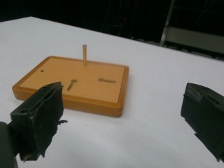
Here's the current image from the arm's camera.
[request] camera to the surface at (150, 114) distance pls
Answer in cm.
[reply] Around 23.0 cm.
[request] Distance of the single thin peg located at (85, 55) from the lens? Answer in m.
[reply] Around 0.292 m.
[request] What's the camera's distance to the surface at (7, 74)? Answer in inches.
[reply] Around 11.3 in.
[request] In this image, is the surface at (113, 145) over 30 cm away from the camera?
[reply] No.
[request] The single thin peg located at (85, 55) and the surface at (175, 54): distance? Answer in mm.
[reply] Around 263 mm.
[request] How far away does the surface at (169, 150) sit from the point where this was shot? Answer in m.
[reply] Around 0.183 m.
